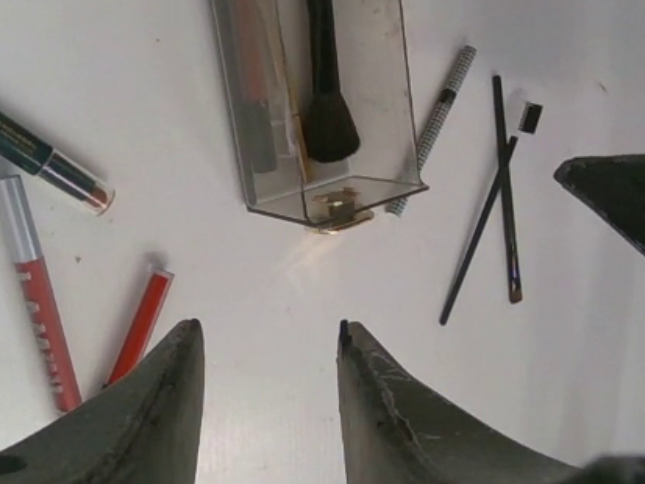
Input: depth check: point <89, 161> beyond point <294, 7>?
Options: Yes | No
Output: No
Input: What's the depth of point <244, 294> in this frame?
Options: 180 mm | 389 mm
Output: 389 mm
Input: Is it point <567, 389> or point <131, 164> that's farther from the camera?
Options: point <131, 164> | point <567, 389>
Output: point <567, 389>
Input: Is point <477, 47> more than 300 mm from where the picture was taken?
Options: No | Yes
Output: Yes
Input: Estimate the distance that separates point <131, 164> and point <294, 7>.
Options: 67 mm | 131 mm
Output: 131 mm
Input: what is distance of point <403, 414> to the camera
Options: 91 mm | 15 mm | 27 mm | 50 mm
Output: 91 mm
